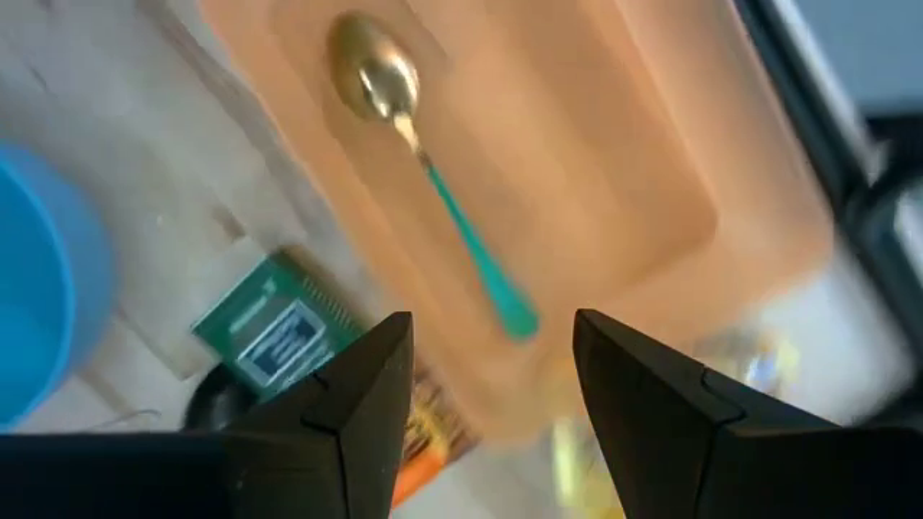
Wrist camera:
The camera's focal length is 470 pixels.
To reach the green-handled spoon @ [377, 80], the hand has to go left.
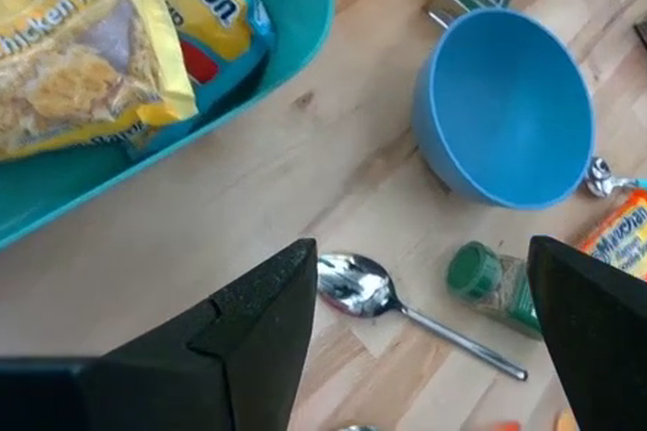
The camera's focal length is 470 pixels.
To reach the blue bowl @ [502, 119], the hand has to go right.
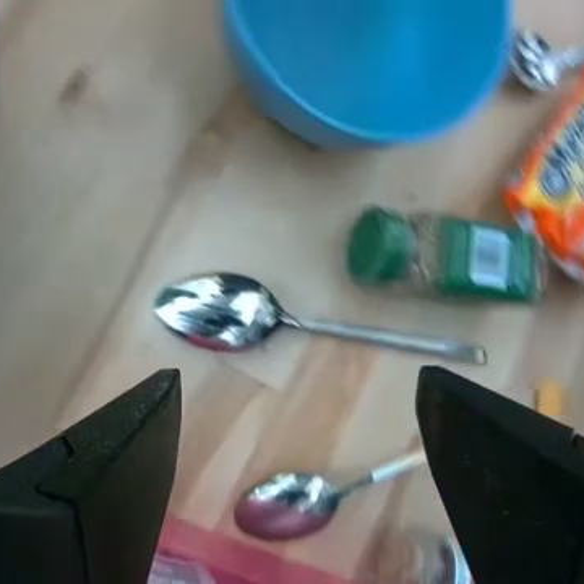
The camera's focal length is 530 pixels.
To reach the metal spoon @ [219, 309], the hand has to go left.
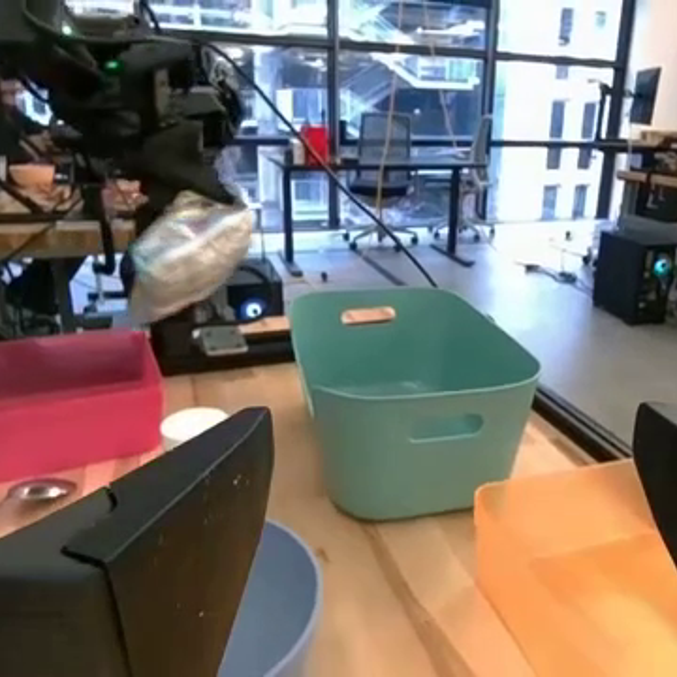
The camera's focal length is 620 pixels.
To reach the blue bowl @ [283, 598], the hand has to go left.
